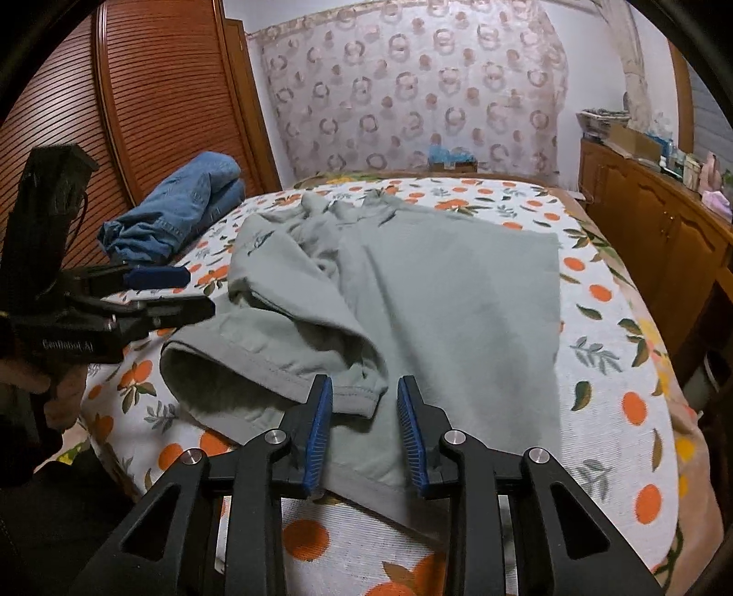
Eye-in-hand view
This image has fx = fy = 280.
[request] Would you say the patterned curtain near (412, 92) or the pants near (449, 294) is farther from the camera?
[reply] The patterned curtain.
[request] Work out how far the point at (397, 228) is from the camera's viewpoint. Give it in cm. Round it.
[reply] 28 cm.
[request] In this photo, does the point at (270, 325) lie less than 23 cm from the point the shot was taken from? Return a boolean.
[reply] True
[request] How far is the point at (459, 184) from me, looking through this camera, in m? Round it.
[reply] 0.38 m.
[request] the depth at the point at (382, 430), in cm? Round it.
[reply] 13 cm.
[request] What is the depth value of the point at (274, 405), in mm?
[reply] 144 mm.
